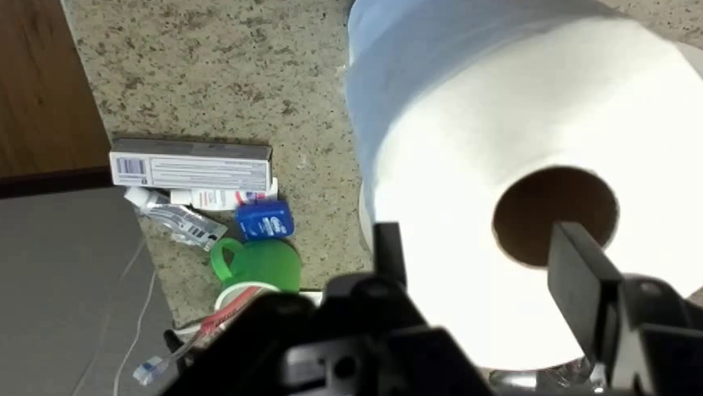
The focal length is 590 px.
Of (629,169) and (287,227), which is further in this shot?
(287,227)

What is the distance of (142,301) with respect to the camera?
949mm

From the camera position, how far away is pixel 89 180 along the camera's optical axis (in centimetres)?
152.0

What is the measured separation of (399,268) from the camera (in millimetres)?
137

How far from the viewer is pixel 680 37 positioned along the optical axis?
0.515 metres

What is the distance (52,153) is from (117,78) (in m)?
1.167

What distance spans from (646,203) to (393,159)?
82 millimetres

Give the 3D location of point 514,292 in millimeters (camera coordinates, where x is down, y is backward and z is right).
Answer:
(33, -204, 56)

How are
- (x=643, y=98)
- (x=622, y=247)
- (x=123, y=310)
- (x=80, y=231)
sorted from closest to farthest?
1. (x=643, y=98)
2. (x=622, y=247)
3. (x=123, y=310)
4. (x=80, y=231)

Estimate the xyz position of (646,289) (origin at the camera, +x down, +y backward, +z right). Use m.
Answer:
(0.019, -0.123, 0.062)

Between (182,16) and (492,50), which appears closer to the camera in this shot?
(492,50)

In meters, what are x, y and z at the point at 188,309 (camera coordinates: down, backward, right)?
(0.124, -0.667, -0.181)

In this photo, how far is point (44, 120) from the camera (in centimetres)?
151.4

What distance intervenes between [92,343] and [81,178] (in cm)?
69.3

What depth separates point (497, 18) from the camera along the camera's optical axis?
195 mm

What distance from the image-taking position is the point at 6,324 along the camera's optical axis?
1.049 meters

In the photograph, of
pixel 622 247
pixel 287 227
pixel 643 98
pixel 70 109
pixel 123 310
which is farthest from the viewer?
pixel 70 109

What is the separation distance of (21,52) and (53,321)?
73.6 cm

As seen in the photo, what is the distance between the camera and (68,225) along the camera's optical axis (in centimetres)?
133.3

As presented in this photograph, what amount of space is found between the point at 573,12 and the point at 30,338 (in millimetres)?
1067

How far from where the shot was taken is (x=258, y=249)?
0.589 m

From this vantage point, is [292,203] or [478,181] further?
[292,203]

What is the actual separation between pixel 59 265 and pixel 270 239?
77.7 cm
